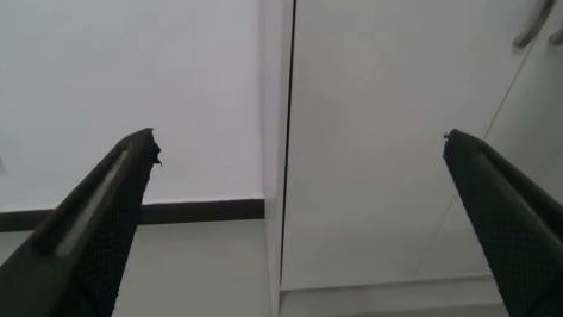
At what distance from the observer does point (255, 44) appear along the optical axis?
1.870ft

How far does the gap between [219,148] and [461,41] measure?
0.459 m

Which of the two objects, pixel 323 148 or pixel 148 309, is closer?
pixel 323 148

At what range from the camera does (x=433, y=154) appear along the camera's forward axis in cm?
43.0

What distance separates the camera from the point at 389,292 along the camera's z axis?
2.455 feet

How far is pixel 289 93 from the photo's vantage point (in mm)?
353

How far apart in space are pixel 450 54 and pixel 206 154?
0.469 meters

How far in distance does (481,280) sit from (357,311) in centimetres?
26.3

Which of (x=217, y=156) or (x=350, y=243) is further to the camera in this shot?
(x=217, y=156)

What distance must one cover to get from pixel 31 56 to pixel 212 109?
0.273 m

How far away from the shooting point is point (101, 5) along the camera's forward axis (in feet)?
1.687

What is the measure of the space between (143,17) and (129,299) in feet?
1.634

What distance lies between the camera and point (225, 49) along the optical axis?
1.886ft

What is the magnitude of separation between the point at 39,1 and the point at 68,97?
149mm

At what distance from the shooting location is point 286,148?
1.315 feet

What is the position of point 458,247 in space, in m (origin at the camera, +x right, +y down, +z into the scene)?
(0.265, 0.133, 0.588)

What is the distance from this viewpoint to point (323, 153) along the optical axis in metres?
0.407

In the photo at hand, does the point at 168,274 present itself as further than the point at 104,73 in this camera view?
Yes

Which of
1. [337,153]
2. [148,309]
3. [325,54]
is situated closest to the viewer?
[325,54]

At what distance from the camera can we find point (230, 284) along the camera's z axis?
744 mm

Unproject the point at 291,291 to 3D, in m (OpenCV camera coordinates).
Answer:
(0.016, 0.250, 0.732)

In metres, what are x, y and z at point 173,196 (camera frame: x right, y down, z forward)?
(-0.219, 0.074, 0.770)

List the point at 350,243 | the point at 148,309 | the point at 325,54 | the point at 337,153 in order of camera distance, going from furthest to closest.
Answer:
the point at 148,309
the point at 350,243
the point at 337,153
the point at 325,54
